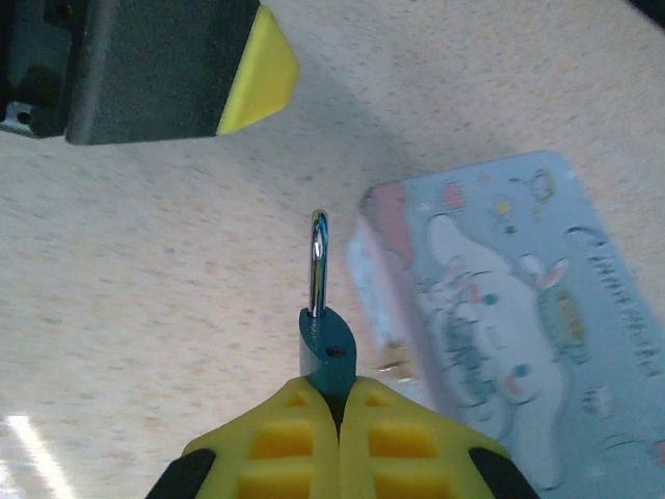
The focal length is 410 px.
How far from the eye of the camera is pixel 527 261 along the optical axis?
0.20 m

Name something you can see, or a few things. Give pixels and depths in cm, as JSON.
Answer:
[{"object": "padlock", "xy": [328, 348], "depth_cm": 8.9}]

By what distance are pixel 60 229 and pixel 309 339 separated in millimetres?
230

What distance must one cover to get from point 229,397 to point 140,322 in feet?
0.22

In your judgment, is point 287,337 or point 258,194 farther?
point 258,194

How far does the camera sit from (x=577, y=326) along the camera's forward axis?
0.20 meters

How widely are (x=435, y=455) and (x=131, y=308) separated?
222 millimetres

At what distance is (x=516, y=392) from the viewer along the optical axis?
18.1 centimetres

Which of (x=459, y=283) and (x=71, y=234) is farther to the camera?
(x=71, y=234)

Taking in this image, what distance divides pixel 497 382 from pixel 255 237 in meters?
0.17

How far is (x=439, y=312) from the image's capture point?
189 mm

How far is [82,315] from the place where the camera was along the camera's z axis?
0.766 ft

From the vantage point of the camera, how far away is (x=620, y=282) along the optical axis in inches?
8.21

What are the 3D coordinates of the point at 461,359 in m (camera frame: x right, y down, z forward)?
(0.058, 0.047, 0.183)

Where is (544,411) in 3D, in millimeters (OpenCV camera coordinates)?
(94, 70, 180)

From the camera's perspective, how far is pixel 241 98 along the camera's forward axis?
112 millimetres

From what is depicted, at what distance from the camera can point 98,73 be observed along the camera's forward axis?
91 millimetres
